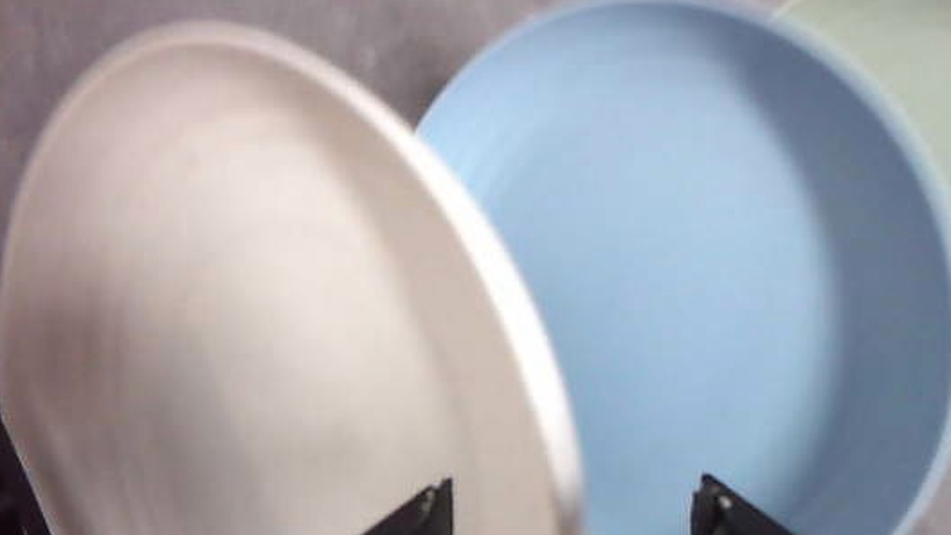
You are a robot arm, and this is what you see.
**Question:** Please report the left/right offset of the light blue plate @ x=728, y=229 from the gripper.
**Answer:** right 4.7 centimetres

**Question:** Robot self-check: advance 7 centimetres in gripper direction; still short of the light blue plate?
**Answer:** yes

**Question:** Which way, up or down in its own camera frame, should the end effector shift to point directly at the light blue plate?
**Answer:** up

